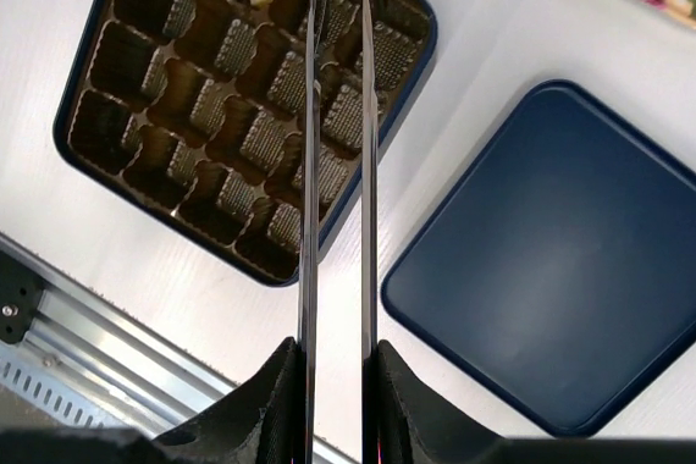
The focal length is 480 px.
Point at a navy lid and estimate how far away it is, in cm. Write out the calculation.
Position in the image: (573, 263)
Edge pixels: (487, 385), (665, 151)
Size in pixels = √((665 − 487)² + (385 − 151)²) = 294 px
Physical size ≈ 18.6 cm
Distance = focal length × physical size ÷ size in pixels = 480 × 18.6 ÷ 294 = 30.4 cm
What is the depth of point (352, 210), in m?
0.33
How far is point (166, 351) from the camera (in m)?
0.39
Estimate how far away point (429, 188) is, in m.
0.32
